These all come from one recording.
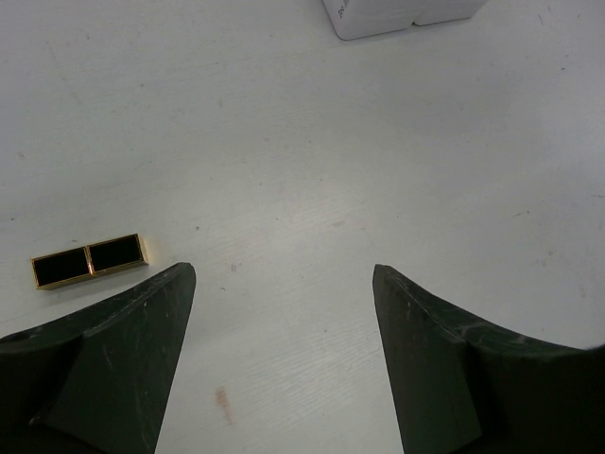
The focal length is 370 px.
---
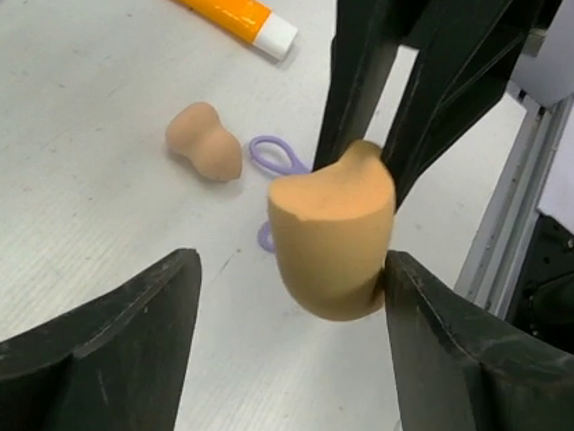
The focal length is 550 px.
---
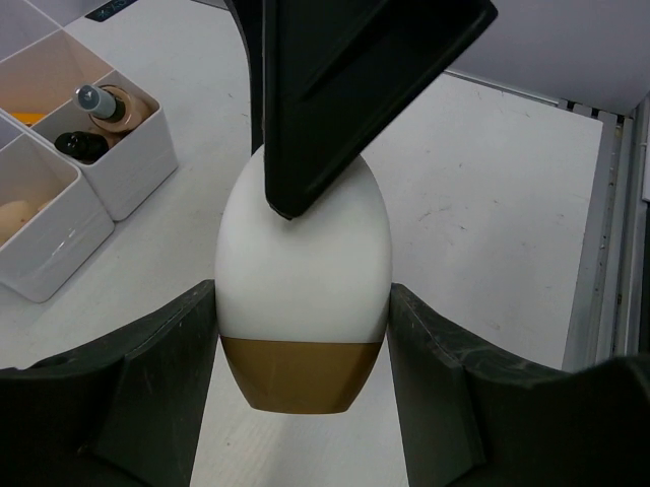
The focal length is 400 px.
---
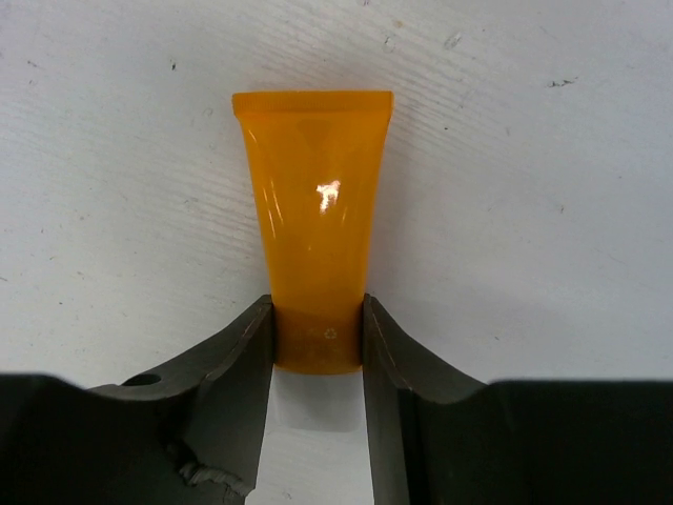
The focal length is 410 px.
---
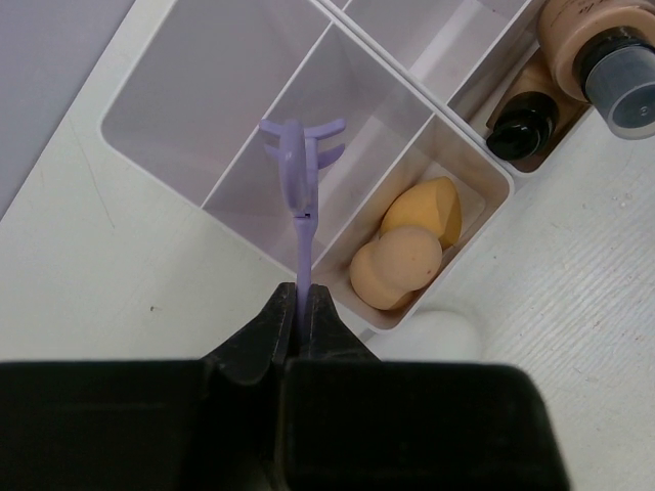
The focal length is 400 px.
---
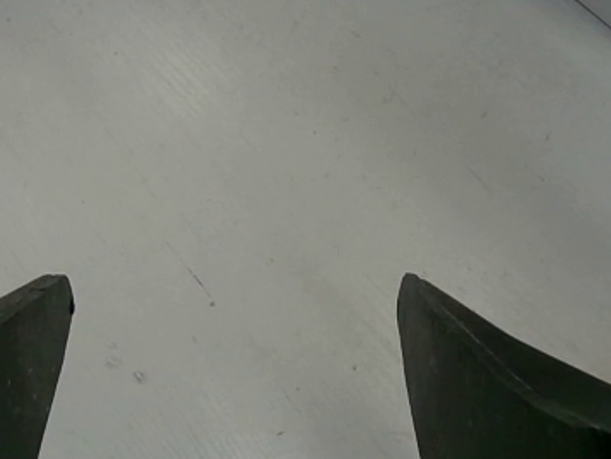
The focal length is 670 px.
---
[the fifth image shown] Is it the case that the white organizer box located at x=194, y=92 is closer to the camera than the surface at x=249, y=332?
no
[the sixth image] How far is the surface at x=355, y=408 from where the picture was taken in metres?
0.296 m
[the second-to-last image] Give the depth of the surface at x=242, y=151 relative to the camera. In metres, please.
0.167 m
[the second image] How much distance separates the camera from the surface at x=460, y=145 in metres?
0.497 m
